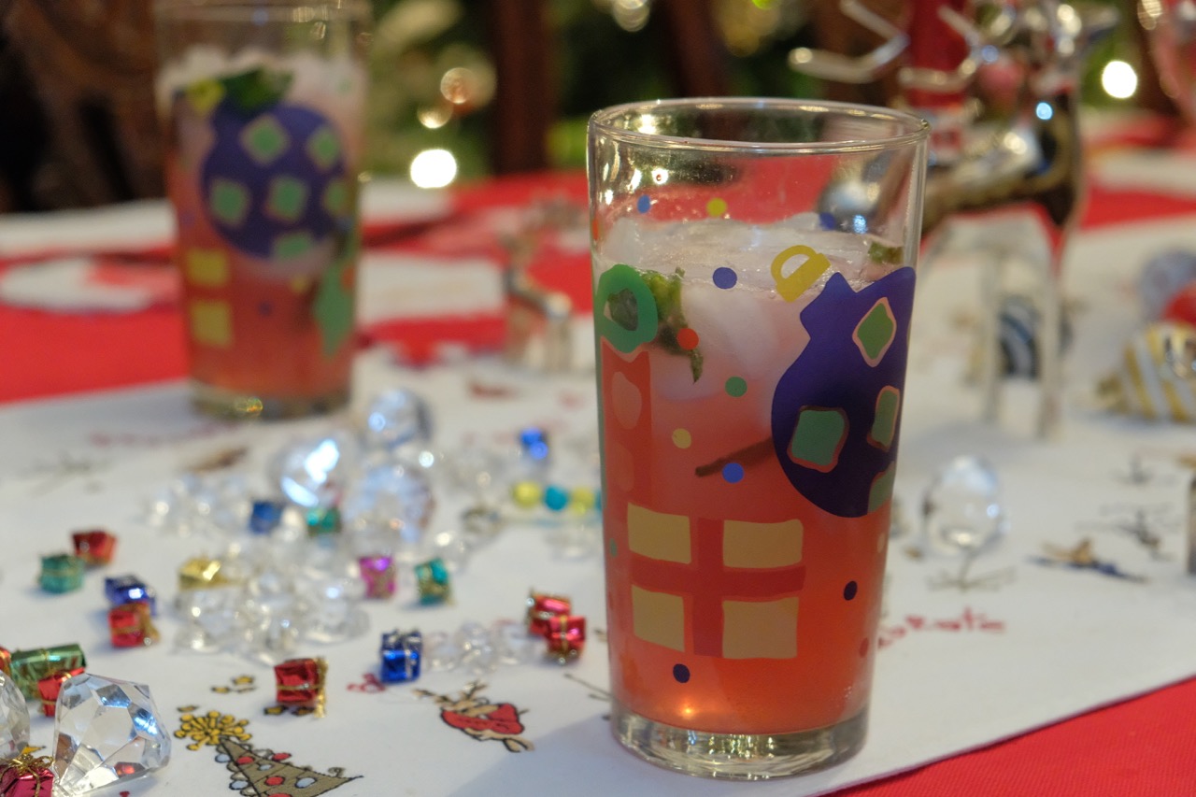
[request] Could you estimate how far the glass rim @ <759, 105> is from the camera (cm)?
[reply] 48 centimetres
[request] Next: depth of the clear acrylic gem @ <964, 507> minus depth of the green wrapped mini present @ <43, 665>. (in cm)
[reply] 10 centimetres
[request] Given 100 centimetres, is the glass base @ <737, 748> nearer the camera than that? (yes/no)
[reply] Yes
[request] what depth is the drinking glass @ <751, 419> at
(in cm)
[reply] 43 centimetres
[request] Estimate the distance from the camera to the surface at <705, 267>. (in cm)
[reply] 43 centimetres
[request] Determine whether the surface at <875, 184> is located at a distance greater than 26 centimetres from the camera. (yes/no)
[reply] Yes
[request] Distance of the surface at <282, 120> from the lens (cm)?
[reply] 67 centimetres
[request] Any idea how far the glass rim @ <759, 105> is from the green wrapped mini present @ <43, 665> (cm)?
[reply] 22 centimetres
